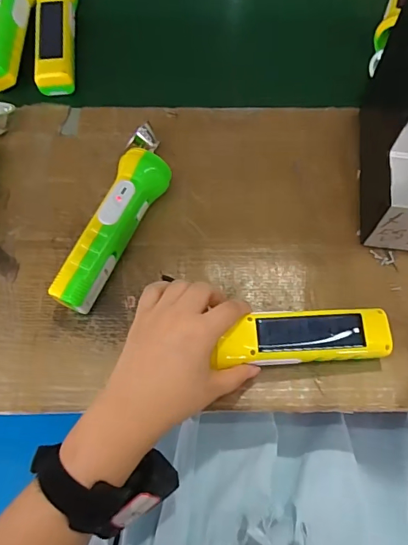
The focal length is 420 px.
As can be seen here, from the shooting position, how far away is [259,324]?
35.6cm

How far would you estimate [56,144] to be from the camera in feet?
1.576

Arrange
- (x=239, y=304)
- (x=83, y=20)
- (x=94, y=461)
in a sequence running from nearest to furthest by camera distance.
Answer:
1. (x=94, y=461)
2. (x=239, y=304)
3. (x=83, y=20)

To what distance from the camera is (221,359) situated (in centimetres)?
34.0

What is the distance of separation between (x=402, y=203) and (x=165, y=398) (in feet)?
0.829

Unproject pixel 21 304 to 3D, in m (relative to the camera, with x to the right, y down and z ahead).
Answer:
(-0.175, 0.031, 0.410)

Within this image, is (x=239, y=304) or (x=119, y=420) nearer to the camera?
(x=119, y=420)

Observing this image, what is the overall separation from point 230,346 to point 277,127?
28.0 centimetres

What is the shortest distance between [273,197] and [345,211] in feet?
0.251

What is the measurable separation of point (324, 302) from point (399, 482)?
19.8 cm

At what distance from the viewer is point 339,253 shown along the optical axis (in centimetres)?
42.4

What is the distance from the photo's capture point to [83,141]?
0.481m

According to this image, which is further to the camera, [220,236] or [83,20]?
[83,20]

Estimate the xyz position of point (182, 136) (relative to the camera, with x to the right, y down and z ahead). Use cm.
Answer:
(-2.5, -15.4, 48.3)

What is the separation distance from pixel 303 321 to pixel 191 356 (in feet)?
0.357

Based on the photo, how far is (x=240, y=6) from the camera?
2.935ft

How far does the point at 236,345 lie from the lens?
0.344 m

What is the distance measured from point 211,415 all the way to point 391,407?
0.559 ft

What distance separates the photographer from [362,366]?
0.380 m

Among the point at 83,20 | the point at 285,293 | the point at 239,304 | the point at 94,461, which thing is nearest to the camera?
the point at 94,461

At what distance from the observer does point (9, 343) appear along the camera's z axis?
1.300 feet

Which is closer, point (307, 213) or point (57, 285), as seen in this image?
point (57, 285)

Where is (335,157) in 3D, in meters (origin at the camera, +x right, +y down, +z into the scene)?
(0.145, -0.127, 0.464)
